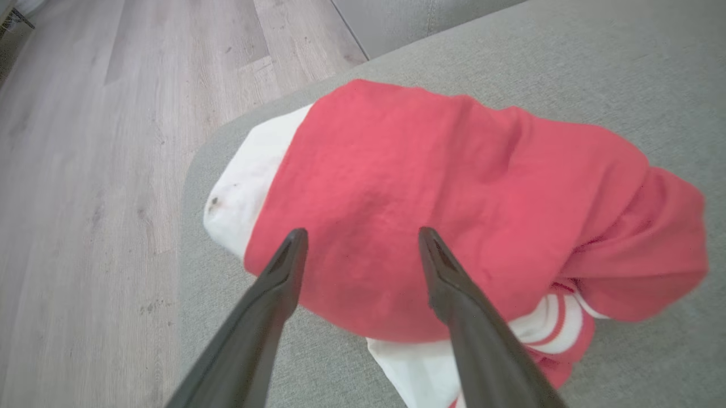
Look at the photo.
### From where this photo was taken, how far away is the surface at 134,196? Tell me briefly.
The depth is 0.829 m.

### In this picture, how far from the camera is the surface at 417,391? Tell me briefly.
It's about 0.160 m away.

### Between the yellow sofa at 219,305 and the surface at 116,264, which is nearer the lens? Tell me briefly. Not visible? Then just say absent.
absent

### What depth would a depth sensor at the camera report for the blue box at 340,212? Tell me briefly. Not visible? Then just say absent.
absent

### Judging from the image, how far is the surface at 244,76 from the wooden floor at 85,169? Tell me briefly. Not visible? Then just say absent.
About 0.653 m apart.

